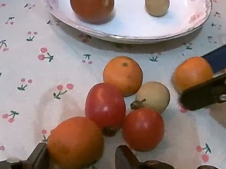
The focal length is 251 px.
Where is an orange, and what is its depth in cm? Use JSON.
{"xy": [75, 143], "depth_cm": 14.2}
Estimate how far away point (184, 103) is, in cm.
17.5
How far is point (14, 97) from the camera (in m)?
0.196
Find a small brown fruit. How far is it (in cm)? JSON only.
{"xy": [157, 2], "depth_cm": 23.2}
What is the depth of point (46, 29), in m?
0.245
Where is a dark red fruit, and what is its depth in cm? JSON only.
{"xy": [91, 1], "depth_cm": 21.3}
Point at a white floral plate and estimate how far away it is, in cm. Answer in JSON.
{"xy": [199, 16], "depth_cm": 21.6}
